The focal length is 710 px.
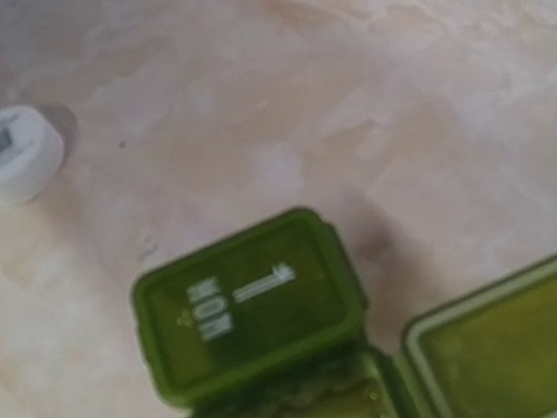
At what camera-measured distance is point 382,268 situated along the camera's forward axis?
15.5cm

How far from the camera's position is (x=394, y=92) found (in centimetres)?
18.1

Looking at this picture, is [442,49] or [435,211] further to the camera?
[442,49]

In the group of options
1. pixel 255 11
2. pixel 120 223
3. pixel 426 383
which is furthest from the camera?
pixel 255 11

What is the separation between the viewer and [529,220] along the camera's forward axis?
153 mm

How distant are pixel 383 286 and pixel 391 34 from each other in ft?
0.254

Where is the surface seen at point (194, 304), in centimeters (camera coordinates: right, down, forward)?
(-1.6, 1.8, 13.1)

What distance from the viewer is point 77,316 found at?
16.6cm

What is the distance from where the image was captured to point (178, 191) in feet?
0.588

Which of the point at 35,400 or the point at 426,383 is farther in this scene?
the point at 35,400

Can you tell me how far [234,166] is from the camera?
0.180m

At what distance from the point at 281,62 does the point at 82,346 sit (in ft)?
0.304

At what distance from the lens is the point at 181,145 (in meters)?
0.187

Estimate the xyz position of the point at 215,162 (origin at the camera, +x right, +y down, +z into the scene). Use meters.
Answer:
(-0.016, -0.012, 0.182)

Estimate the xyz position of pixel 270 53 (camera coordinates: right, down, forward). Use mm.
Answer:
(-2, -44, 199)

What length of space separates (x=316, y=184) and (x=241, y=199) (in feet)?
0.062

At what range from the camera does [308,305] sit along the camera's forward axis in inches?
4.95

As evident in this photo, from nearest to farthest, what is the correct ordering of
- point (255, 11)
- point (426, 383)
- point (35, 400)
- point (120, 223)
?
point (426, 383) → point (35, 400) → point (120, 223) → point (255, 11)

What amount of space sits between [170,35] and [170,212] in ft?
0.212

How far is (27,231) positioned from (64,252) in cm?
1.5

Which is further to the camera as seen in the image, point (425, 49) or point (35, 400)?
point (425, 49)

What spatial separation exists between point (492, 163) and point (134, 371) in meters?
0.096

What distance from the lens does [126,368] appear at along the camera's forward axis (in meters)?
0.156
